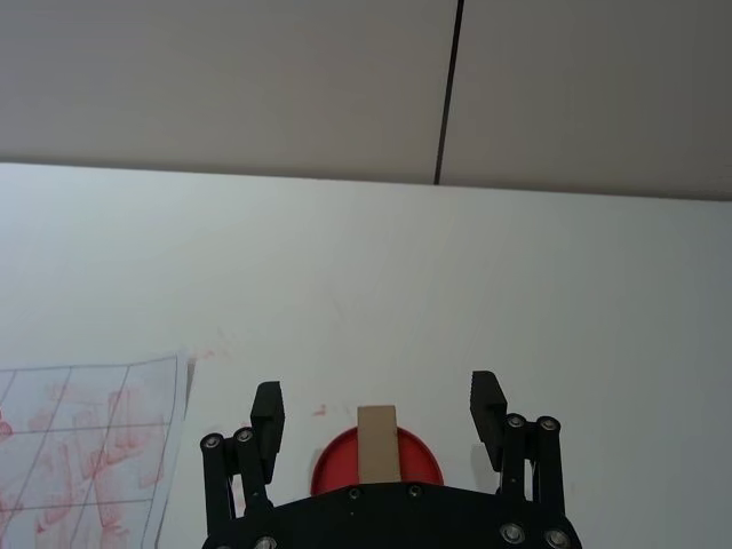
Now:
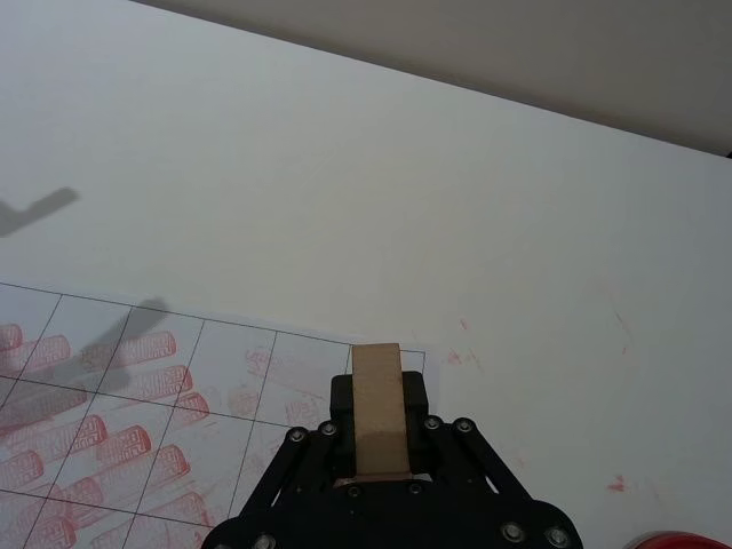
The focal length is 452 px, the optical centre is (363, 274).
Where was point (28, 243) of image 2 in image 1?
out of view
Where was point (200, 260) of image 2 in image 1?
[12, 331]
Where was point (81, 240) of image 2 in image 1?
out of view
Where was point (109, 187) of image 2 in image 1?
out of view
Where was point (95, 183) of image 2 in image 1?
out of view
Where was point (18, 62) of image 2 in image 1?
out of view
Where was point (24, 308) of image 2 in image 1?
out of view
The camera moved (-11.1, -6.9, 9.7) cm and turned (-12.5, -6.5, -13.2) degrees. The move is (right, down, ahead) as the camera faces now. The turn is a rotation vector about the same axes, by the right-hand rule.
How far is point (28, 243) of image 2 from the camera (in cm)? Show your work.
Same point in image 1: out of view, so can't triangulate
Estimated depth ~ 20.4 cm
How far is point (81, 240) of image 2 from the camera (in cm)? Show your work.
Same point in image 1: out of view, so can't triangulate
Estimated depth ~ 20.6 cm
